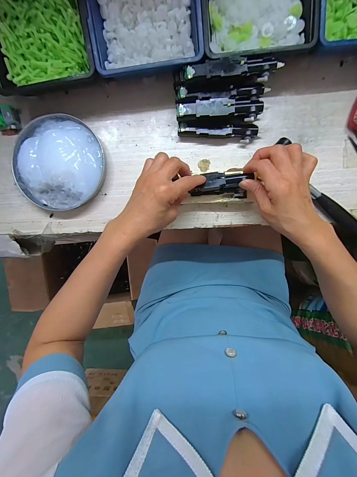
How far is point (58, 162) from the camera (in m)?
0.308
